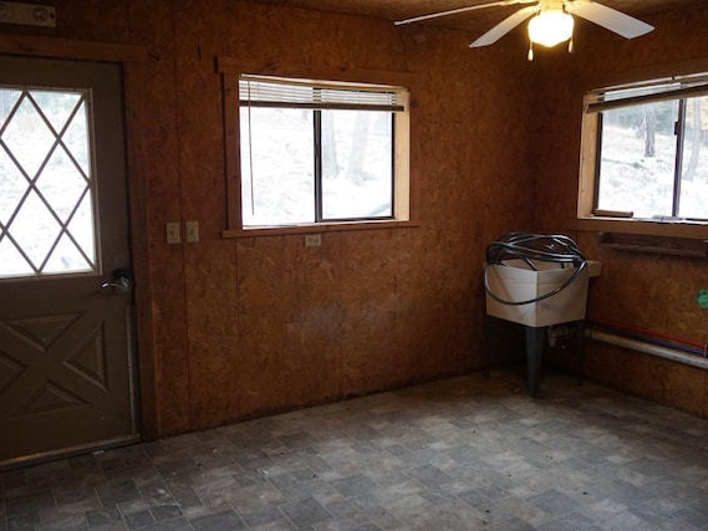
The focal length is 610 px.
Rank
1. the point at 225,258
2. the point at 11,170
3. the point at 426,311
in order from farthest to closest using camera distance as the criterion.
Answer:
the point at 426,311 → the point at 225,258 → the point at 11,170

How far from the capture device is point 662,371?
4.02 m

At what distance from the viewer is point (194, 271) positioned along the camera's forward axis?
3.49m

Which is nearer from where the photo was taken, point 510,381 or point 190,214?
point 190,214

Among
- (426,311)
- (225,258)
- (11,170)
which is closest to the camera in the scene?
(11,170)

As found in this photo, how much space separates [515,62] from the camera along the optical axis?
14.8ft

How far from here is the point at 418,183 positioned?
4209mm

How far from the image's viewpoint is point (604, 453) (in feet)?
10.9

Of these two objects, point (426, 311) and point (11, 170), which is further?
point (426, 311)

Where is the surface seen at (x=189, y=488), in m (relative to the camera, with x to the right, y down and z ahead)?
(-0.79, 1.07, 2.94)

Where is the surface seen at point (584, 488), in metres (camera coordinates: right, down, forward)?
(1.09, 1.06, 2.94)

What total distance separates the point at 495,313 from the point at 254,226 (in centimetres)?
182

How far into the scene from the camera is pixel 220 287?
3.57 meters

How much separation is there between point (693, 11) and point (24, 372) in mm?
4268

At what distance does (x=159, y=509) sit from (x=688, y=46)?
12.7 ft

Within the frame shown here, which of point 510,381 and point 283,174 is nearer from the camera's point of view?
point 283,174

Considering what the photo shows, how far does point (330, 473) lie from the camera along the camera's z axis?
309 cm

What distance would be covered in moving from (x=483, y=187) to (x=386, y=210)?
808 mm

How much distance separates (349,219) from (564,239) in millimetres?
1451

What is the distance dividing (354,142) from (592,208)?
1.81m

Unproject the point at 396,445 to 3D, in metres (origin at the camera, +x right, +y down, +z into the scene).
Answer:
(0.23, 1.00, 3.41)

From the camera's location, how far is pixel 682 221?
3.81 metres

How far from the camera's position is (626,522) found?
2.64 m
